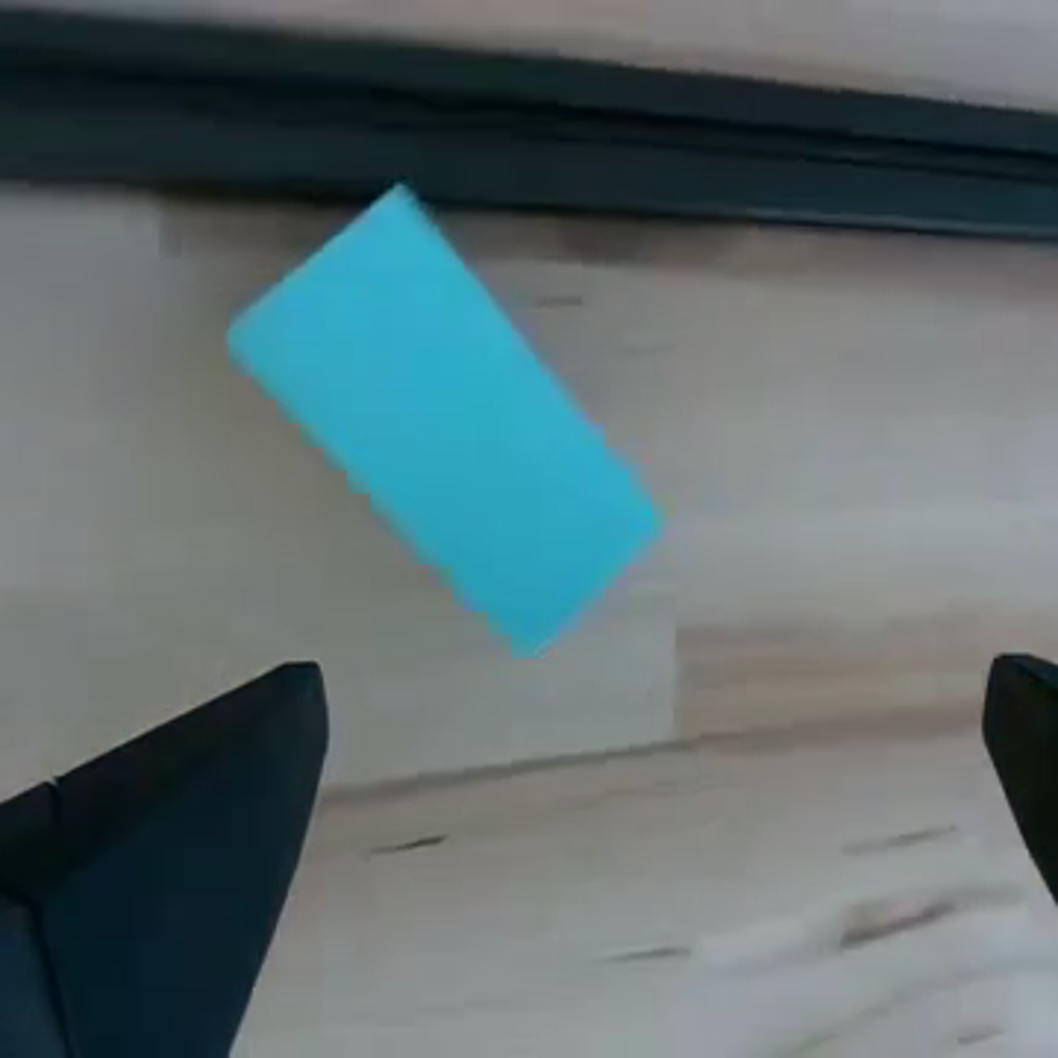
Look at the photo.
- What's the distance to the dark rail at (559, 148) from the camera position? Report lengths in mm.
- about 145 millimetres
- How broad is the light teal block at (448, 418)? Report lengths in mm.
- about 30 millimetres
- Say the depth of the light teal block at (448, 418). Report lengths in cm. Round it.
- about 13 centimetres
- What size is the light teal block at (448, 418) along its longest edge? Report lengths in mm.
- about 62 millimetres
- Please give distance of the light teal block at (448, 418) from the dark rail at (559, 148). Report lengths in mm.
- about 48 millimetres
